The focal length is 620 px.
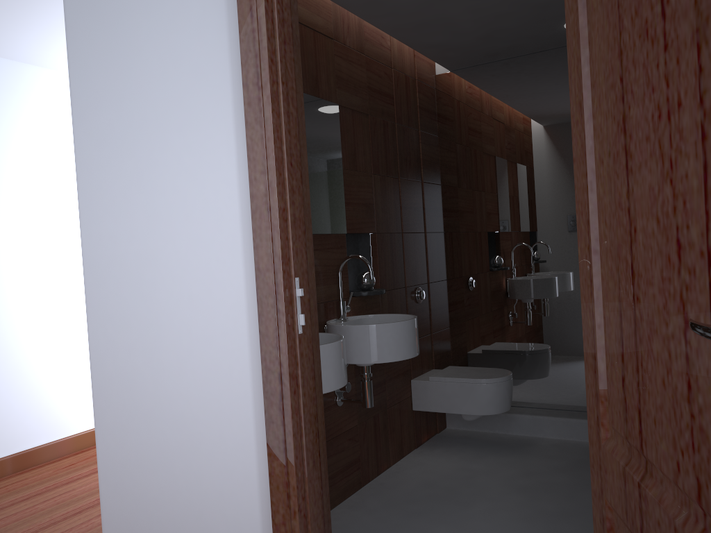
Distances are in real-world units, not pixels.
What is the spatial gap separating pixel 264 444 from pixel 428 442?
91.6 inches

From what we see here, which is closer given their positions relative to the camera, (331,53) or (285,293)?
(285,293)

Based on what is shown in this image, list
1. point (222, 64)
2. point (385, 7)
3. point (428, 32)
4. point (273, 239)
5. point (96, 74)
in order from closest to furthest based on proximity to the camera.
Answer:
point (273, 239), point (222, 64), point (96, 74), point (385, 7), point (428, 32)

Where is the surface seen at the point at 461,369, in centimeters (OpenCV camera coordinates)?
(63, 62, 368)

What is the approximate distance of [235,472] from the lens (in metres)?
1.64

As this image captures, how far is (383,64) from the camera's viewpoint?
3.47 m

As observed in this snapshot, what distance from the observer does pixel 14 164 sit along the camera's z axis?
3723 millimetres

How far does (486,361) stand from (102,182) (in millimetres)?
2829

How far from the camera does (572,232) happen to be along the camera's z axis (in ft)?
12.1

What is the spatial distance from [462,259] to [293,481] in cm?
277

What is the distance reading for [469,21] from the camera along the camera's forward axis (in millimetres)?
3159

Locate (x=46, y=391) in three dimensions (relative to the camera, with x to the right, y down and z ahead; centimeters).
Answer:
(-193, 78, 384)

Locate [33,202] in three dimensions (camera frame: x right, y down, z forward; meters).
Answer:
(-2.00, -0.40, 3.82)

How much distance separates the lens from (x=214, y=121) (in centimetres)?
161

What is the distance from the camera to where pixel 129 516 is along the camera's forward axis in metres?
1.87

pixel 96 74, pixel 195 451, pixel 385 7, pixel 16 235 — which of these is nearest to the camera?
pixel 195 451

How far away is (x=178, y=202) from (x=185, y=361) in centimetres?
44

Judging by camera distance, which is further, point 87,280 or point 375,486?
point 375,486

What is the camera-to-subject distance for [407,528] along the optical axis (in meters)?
2.60

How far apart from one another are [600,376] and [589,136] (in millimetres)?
400

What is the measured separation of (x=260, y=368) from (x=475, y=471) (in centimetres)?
201

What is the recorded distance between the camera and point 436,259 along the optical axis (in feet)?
13.0

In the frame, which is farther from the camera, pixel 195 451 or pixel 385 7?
pixel 385 7
